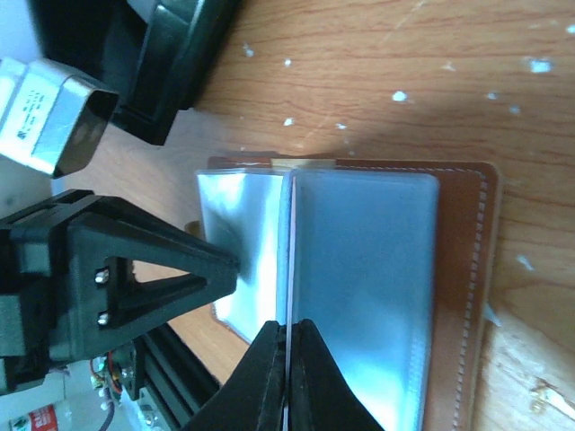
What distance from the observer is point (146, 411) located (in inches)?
13.31

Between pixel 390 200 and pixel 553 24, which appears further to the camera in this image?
pixel 390 200

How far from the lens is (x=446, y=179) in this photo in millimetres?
114

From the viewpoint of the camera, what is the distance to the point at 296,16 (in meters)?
0.157

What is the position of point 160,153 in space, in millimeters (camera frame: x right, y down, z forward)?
(-99, -47, 275)

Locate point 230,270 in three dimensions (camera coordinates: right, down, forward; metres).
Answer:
(-0.029, 0.029, 0.181)

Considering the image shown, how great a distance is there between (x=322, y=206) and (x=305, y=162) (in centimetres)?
2.5

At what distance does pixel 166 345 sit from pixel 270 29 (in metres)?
0.269

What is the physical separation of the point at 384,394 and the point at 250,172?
11.8 centimetres

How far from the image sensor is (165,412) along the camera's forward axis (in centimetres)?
31.1

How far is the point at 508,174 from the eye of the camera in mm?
100

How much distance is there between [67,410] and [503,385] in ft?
2.667

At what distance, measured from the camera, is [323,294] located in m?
0.148

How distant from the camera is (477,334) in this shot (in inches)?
4.29

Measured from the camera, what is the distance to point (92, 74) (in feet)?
0.674

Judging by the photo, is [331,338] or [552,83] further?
[331,338]
